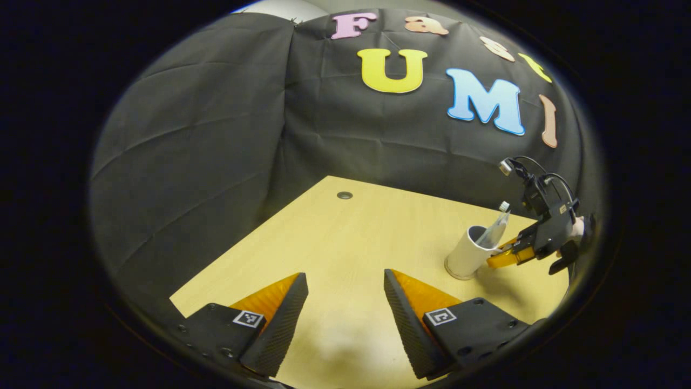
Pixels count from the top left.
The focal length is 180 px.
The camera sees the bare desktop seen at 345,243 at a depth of 15.9 inches.
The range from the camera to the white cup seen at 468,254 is 10.6 inches.
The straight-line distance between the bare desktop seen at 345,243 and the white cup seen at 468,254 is 11.4 inches.
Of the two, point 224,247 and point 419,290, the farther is point 224,247.
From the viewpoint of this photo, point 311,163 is 39.5 inches away.
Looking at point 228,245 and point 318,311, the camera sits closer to point 318,311.
